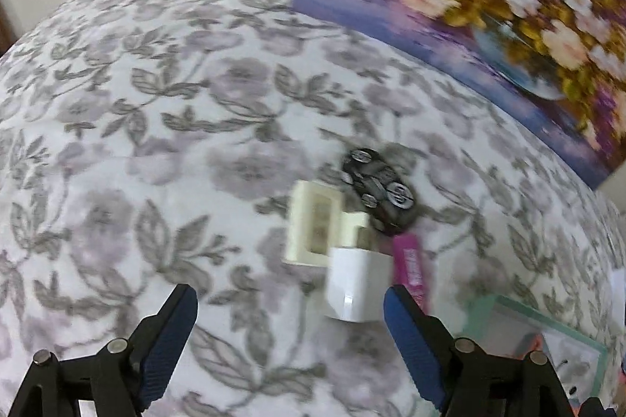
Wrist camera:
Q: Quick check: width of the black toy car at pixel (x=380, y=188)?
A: Best guess: 3.6 centimetres.
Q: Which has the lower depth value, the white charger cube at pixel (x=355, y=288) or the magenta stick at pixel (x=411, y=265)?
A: The white charger cube, I think.
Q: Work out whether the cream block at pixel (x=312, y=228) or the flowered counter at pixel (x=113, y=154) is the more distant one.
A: It would be the flowered counter.
